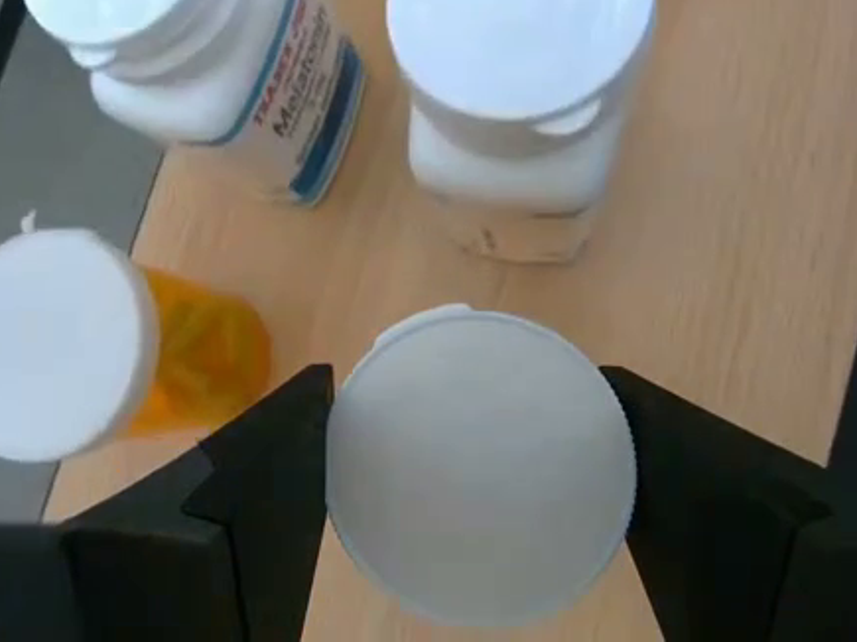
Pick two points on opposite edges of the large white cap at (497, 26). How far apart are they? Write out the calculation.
Actual size ≈ 3.7 cm
Edges: (389, 26), (649, 26)
Apparent size = 649 − 389 = 260 px
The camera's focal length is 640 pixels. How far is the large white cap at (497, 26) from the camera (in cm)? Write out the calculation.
Depth = focal length × actual size / apparent size = 640 × 3.7 / 260 = 9.1 cm
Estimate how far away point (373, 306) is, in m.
0.176
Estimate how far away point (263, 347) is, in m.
0.176
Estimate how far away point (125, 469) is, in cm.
18.6
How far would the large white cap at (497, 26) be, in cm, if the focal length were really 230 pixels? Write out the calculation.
Depth = focal length × actual size / apparent size = 230 × 3.7 / 260 = 3.3 cm
